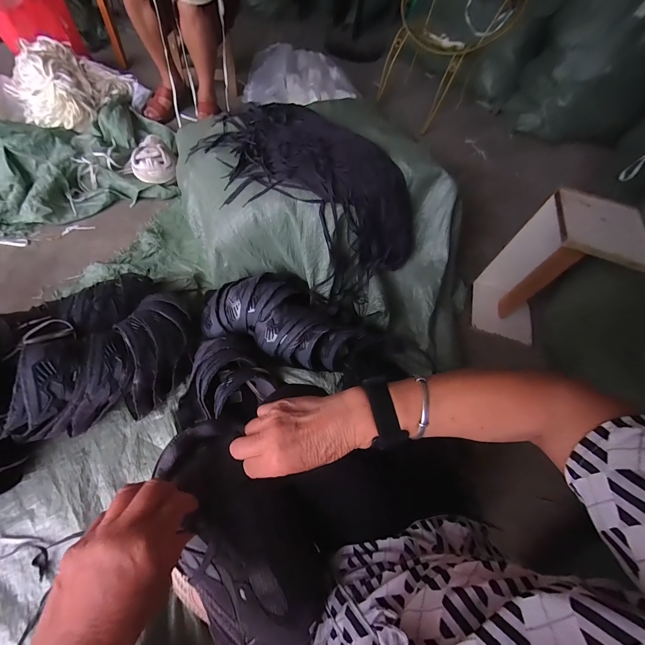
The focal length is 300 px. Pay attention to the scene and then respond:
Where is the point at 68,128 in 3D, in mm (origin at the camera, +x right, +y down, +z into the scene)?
(-1029, -783, 1222)

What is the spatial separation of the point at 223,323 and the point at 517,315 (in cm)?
113.6

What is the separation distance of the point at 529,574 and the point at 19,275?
130.7 cm

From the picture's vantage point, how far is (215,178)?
0.790m

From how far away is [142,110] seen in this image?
1365 mm

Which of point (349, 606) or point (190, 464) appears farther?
point (190, 464)

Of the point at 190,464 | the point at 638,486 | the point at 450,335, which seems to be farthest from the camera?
the point at 450,335

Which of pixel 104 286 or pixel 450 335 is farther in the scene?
pixel 450 335

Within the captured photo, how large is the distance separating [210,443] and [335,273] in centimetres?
62.7

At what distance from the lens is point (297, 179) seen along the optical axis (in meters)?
0.752

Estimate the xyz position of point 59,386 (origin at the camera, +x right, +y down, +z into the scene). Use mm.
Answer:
(-499, 121, 574)

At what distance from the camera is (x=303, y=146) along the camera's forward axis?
781 mm

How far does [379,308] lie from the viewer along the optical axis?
871 millimetres

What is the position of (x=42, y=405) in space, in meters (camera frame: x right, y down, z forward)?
(-0.519, 0.153, 0.559)

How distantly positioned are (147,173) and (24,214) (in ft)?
1.290

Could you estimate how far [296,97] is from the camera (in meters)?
1.379

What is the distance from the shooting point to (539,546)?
69.6cm

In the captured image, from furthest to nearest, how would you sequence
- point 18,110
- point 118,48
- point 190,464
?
point 118,48, point 18,110, point 190,464

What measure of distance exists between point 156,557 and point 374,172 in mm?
829

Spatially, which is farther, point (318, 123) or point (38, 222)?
point (38, 222)

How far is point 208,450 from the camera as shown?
0.320 meters

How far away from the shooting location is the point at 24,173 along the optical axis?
948mm

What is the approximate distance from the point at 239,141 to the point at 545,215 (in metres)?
0.844
